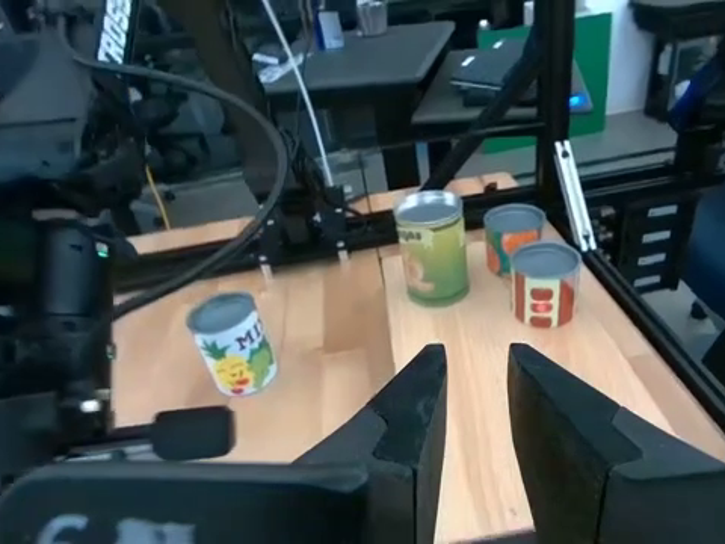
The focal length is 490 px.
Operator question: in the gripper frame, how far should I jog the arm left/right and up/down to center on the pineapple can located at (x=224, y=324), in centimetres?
Left: 20.2 cm, down: 14.2 cm

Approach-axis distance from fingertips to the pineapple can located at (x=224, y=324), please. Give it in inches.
12.4 in

